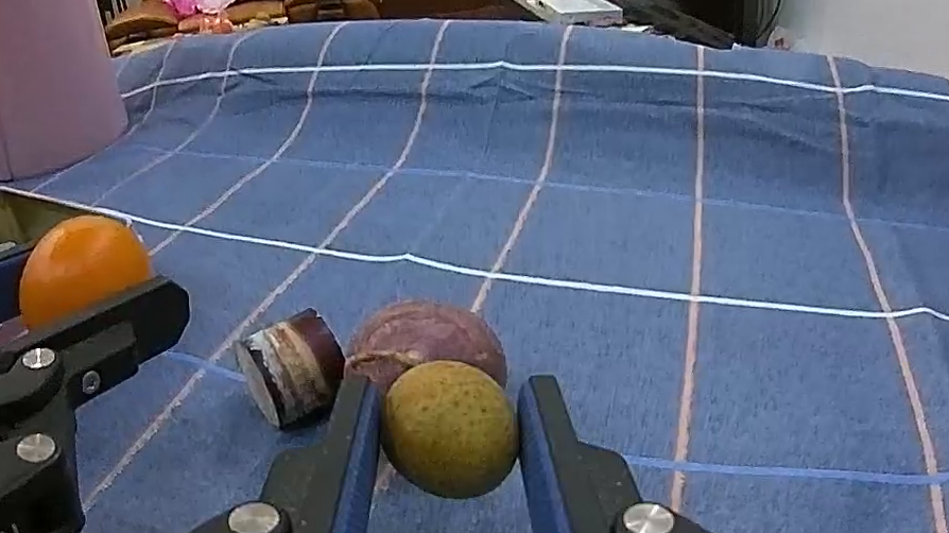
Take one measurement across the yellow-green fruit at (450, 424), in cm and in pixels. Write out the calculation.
Actual span ≈ 2.5 cm
Edge pixels: (450, 361), (450, 497)
Span in the image = 497 - 361 = 136 px
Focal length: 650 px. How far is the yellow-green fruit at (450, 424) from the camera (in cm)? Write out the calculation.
Distance = focal length · actual span / span in the image = 650 · 2.5 / 136 = 11.9 cm
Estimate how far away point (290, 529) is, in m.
0.077
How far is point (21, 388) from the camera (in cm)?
10.0
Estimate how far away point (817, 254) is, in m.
0.279
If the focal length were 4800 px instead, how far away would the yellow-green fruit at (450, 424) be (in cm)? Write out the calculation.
Distance = focal length · actual span / span in the image = 4800 · 2.5 / 136 = 88.2 cm
